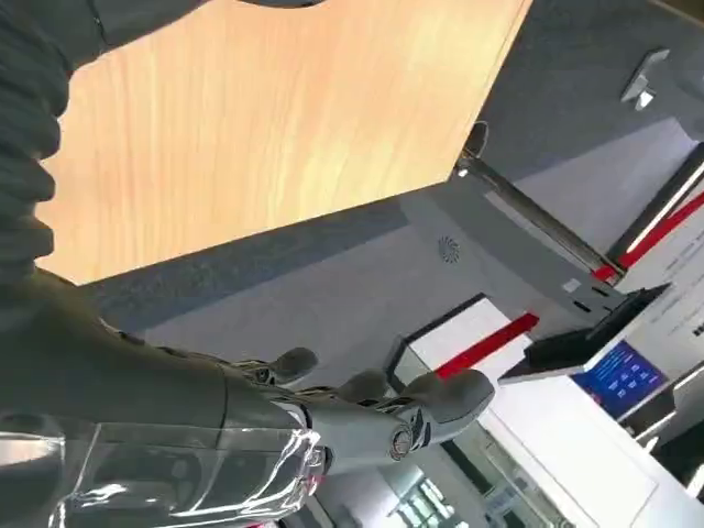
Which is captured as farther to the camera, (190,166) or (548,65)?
(548,65)

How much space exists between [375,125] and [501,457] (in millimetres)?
3073

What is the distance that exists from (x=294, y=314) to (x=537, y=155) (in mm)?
1765

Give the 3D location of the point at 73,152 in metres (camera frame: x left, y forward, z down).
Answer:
(0.173, 0.304, -0.070)

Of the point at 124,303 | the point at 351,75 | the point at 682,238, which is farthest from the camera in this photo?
the point at 682,238

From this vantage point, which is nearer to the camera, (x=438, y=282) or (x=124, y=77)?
(x=124, y=77)

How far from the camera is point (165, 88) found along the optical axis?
0.32 meters

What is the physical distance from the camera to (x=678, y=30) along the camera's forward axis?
2.92m

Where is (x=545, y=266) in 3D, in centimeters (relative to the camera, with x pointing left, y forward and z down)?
(-56.3, 135.6, 0.8)

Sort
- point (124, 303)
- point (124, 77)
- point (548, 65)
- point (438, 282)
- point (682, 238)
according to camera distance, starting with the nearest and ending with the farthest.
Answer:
point (124, 77), point (124, 303), point (548, 65), point (438, 282), point (682, 238)

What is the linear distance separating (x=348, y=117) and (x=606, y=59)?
272.8cm

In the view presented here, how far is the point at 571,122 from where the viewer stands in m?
2.83

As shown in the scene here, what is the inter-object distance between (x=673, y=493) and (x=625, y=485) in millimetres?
338

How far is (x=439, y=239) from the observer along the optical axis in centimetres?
153.8

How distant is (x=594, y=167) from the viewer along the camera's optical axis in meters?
3.71

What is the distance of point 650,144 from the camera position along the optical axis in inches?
165.23

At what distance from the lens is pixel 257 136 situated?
0.40 meters

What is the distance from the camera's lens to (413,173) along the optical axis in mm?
589

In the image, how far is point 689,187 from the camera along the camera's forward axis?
225.45 inches

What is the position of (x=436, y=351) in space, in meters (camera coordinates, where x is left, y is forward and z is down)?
(-0.590, 3.288, 0.609)

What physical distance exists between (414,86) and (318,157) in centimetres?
12.3

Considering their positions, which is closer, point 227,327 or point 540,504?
point 227,327

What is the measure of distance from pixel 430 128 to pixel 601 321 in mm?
916
